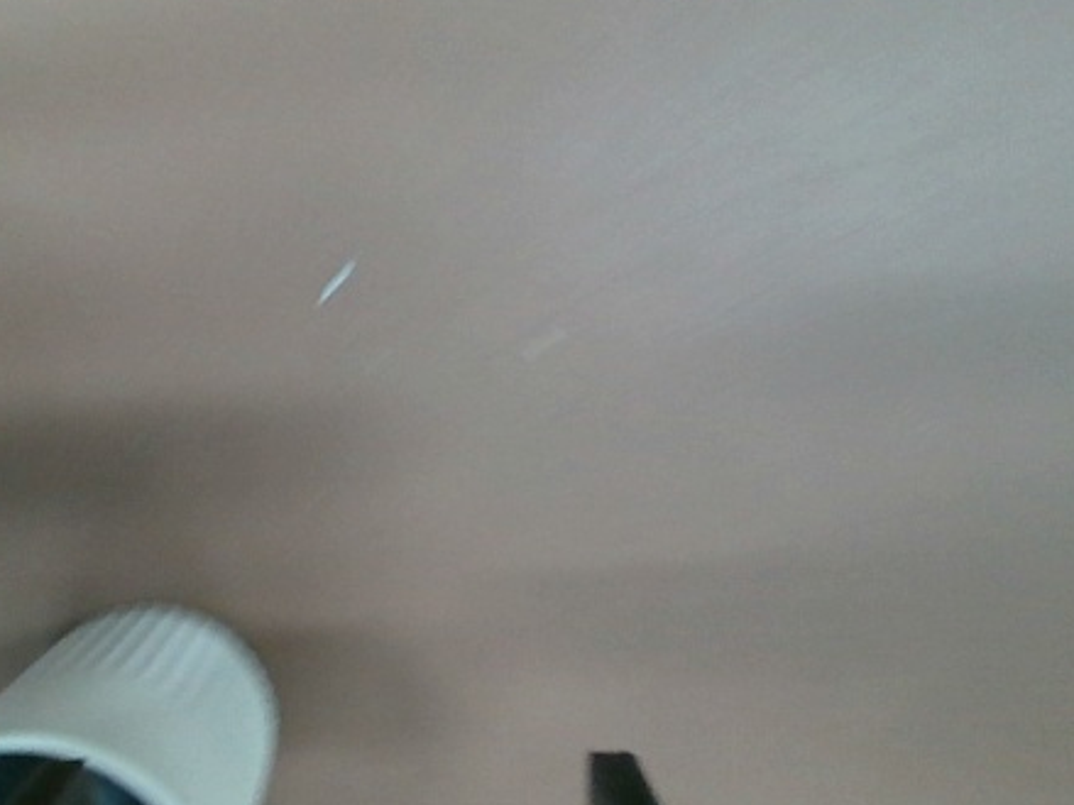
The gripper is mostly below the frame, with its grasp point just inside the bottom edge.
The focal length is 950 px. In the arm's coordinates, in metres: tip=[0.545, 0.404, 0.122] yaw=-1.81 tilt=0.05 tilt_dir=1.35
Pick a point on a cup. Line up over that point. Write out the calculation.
Cup: at (143, 742)
Spot straight below the gripper: (385, 582)
Error right in the picture ≈ -0.052 m
Error up in the picture ≈ -0.015 m
Picture right, in the arm's axes = (cos(yaw), sin(yaw)) = (cos(-1.81), sin(-1.81)) = (-0.237, -0.972)
Picture up, in the arm's axes = (-sin(yaw), cos(yaw)) = (0.972, -0.237)
Move = error right × picture right + error up × picture up = -0.052 × (-0.237, -0.972) + (-0.015) × (0.972, -0.237) = (-0.002, 0.054) m
New position = tip + move = (0.545, 0.404) + (-0.002, 0.054) = (0.543, 0.458) m
Length of the move = √((-0.002)² + 0.054²) = 0.054 m
Lined up to begin with (within 0.02 m)? 0.054 ≥ 0.02, so no
